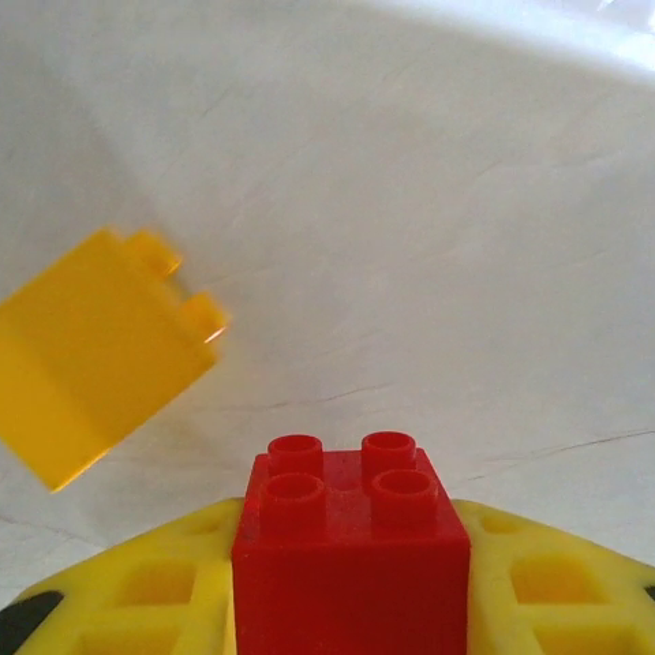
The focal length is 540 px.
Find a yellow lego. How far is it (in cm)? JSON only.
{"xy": [78, 358], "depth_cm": 9.4}
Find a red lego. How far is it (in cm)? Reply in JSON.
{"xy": [351, 545], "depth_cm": 6.5}
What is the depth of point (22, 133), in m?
0.116
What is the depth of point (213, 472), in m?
0.133
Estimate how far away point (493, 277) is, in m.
0.143
